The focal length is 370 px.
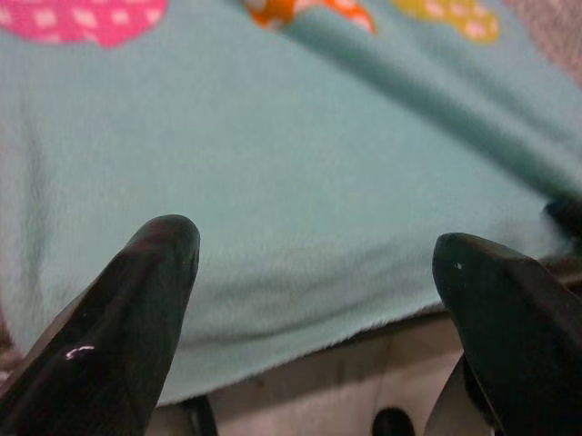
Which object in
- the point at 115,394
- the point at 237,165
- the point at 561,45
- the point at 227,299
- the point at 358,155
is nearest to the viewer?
the point at 115,394

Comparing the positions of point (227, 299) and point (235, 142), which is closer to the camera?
point (227, 299)

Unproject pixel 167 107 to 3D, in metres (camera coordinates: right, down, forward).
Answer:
(-0.072, -0.061, 0.204)

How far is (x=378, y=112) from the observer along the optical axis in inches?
9.57

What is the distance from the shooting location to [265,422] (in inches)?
20.94

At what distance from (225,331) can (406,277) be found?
0.107m

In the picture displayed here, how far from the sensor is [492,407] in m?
0.075

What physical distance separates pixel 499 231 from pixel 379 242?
8.3cm

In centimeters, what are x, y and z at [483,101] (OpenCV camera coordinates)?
(14.6, -8.9, 28.0)

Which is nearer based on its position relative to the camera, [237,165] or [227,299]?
[227,299]

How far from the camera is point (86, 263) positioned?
0.156 m

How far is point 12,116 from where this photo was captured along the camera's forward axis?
17.8 cm

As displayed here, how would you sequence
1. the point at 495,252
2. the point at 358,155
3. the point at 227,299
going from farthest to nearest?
the point at 358,155 → the point at 227,299 → the point at 495,252

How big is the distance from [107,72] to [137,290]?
7.35 inches

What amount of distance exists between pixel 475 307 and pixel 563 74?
37.1 centimetres

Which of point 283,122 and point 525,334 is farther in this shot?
point 283,122

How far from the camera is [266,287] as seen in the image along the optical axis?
18.1 centimetres

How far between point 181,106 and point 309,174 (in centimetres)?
8.3

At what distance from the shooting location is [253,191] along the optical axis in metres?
0.194

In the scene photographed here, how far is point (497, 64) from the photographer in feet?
1.019

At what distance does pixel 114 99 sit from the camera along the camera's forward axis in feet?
0.650

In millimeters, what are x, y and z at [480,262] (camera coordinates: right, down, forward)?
(41, 10, 81)

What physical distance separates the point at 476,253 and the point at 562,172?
224mm
